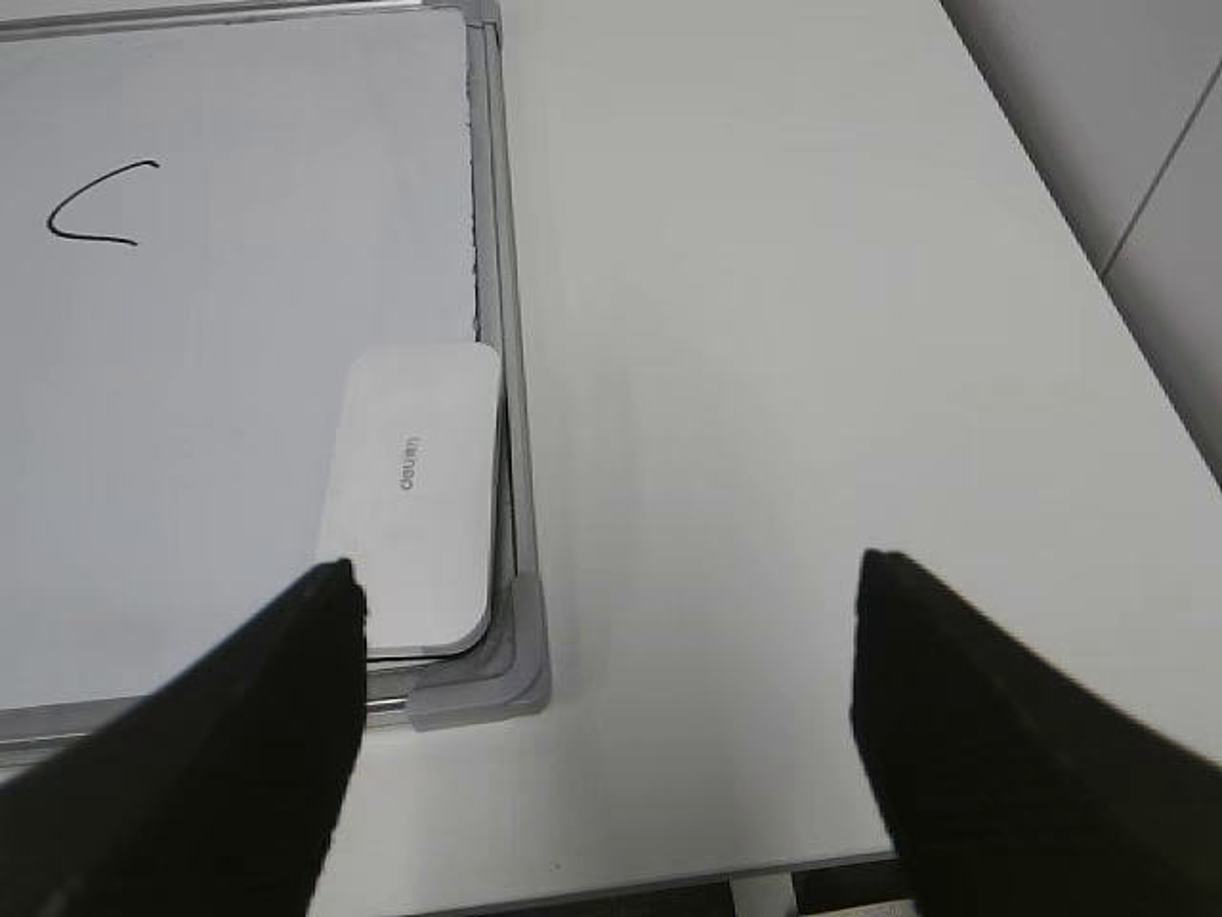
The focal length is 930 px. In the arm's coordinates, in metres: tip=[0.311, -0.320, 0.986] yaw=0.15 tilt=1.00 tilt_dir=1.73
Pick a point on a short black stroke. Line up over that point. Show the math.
Short black stroke: pixel (79, 237)
Spot straight below the gripper: (600, 861)
Offset right in the picture ≈ -0.252 m
Offset up in the picture ≈ 0.286 m
Picture right, in the arm's axes = (cos(yaw), sin(yaw)) = (cos(0.15), sin(0.15)) = (0.989, 0.149)
Picture up, in the arm's axes = (-sin(yaw), cos(yaw)) = (-0.149, 0.989)
Move = offset right × picture right + offset up × picture up = -0.252 × (0.989, 0.149) + 0.286 × (-0.149, 0.989) = (-0.292, 0.245) m
Goal = tip + move = (0.311, -0.320) + (-0.292, 0.245) = (0.019, -0.075) m
Length of the move = √((-0.292)² + 0.245²) = 0.381 m
Lined up already (within 0.02 m)? 0.381 ≥ 0.02, so no
